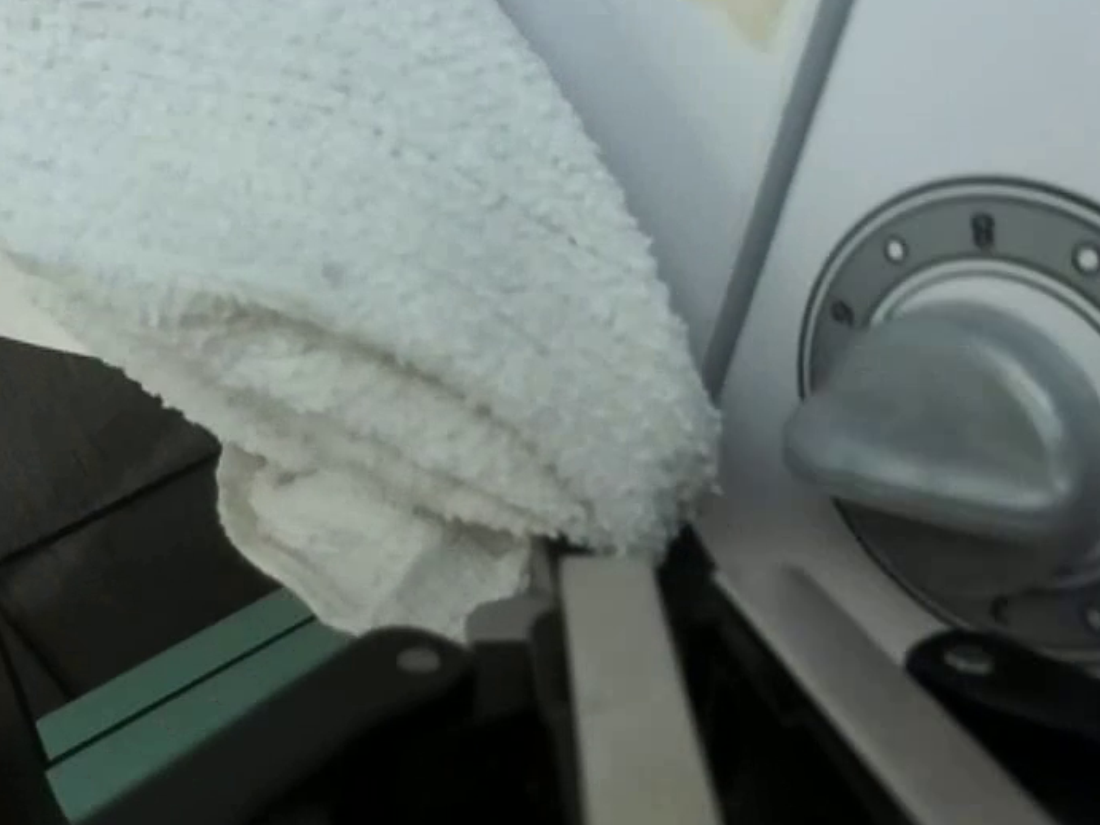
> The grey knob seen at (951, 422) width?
Around 35mm, I'd say.
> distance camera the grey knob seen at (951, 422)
About 134mm from the camera.
